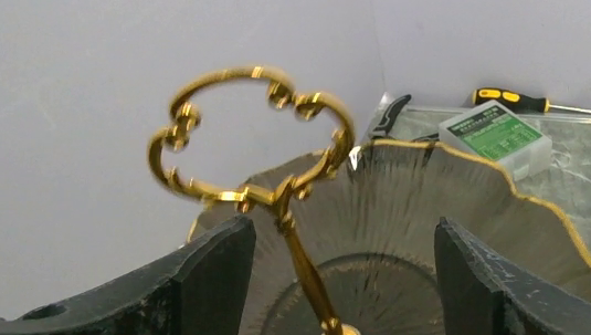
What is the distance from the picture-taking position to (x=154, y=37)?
32.8 centimetres

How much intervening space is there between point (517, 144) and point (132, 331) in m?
0.505

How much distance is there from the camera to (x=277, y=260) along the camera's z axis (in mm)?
203

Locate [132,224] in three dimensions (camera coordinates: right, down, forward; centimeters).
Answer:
(-10.4, 3.7, 32.4)

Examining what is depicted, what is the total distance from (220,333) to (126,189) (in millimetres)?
219

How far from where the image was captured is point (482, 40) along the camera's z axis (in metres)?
0.608

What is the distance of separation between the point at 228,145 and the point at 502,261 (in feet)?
1.047

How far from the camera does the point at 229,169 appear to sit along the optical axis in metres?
0.408

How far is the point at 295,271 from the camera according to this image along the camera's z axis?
18.1cm

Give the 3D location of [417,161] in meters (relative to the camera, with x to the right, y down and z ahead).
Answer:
(0.054, -0.002, 0.207)

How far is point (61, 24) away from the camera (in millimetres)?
272

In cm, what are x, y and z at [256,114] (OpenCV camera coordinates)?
(-3.3, -4.7, 43.6)

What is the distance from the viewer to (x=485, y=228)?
178 mm

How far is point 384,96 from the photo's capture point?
715mm

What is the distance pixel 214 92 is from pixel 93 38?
0.111 metres

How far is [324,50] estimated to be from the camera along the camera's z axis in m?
0.538

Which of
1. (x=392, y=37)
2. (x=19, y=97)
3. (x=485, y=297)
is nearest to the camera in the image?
(x=485, y=297)

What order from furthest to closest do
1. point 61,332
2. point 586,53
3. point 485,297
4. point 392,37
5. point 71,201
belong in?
point 392,37
point 586,53
point 71,201
point 485,297
point 61,332

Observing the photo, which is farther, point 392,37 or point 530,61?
point 392,37

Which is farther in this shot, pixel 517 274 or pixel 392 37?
pixel 392 37

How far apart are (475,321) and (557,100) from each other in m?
0.626

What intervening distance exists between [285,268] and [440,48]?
1.736 feet

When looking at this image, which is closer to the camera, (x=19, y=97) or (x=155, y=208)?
(x=19, y=97)
